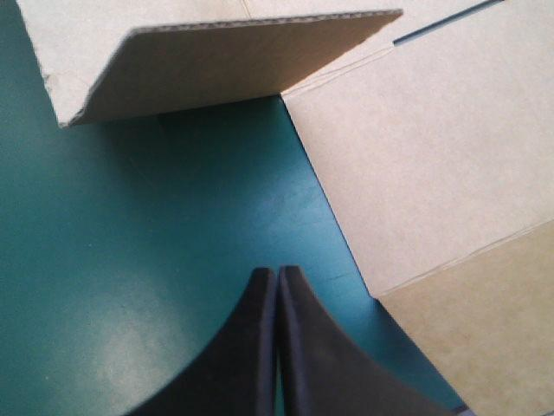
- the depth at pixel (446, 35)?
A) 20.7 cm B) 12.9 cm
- A
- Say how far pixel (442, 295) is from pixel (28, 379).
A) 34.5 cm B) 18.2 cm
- B
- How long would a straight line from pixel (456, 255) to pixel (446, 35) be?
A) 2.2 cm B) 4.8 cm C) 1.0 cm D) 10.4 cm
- D
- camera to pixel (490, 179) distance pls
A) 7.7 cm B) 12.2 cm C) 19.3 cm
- C
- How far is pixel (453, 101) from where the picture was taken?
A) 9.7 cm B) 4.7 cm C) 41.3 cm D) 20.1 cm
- D
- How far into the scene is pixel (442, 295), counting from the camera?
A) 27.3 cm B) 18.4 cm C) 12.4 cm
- B
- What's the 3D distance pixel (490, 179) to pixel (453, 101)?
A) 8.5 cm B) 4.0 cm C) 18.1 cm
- B
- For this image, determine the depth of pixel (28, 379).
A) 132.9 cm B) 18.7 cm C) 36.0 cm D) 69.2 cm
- B
